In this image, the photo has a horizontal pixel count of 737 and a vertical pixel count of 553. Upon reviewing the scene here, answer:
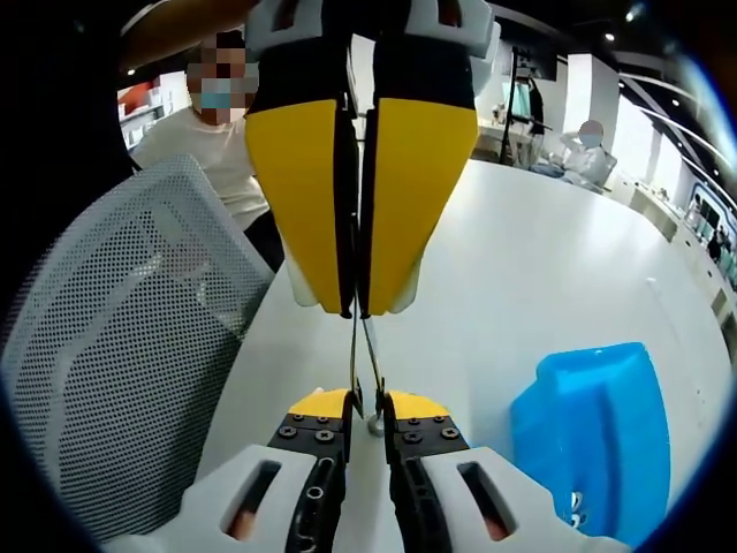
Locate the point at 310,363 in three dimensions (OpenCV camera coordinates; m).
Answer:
(-0.043, 0.058, 0.161)

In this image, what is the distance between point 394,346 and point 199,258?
0.572ft

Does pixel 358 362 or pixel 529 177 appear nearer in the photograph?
pixel 358 362

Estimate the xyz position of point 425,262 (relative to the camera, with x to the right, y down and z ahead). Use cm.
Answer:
(5.4, -2.0, 24.1)

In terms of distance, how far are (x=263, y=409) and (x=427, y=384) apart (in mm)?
111

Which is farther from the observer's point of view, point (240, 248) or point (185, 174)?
point (240, 248)

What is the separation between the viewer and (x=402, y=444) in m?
0.064

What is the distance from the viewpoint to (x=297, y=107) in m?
0.038

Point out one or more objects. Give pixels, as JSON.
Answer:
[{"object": "tweezers", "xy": [354, 355]}]

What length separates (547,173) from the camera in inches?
61.73

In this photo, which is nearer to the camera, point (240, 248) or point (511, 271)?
point (240, 248)

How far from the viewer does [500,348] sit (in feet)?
0.537

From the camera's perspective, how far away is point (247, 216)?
0.644 meters

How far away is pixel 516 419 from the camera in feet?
0.373

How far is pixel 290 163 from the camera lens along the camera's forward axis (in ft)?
0.136

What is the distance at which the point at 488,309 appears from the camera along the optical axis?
0.632 feet

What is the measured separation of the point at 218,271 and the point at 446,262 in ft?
0.717

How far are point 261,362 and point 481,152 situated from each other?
102.87 inches
